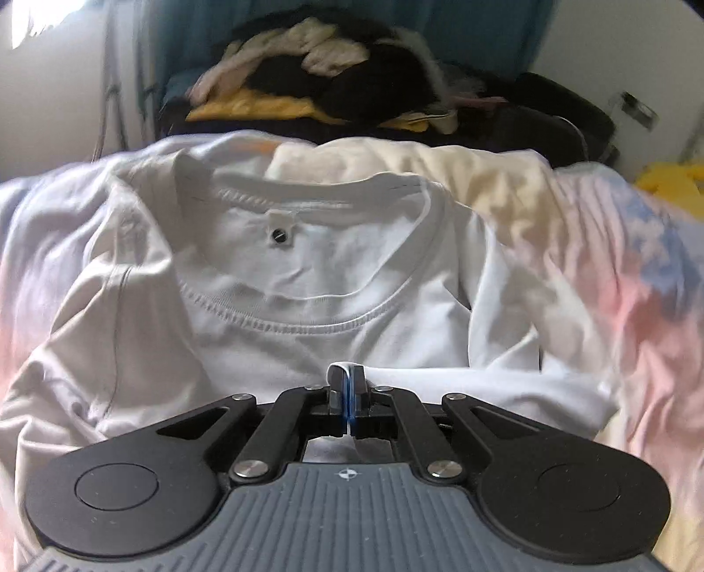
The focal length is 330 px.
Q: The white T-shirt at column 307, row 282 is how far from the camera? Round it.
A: It's about 18cm away.
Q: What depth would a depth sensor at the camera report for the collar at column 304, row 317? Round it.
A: The camera is 17cm from the collar at column 304, row 317.
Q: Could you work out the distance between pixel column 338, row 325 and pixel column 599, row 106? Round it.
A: About 154cm apart.
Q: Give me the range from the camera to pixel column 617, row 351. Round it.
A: Roughly 20cm.
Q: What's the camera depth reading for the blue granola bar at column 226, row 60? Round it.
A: This image doesn't seem to have a blue granola bar in it.
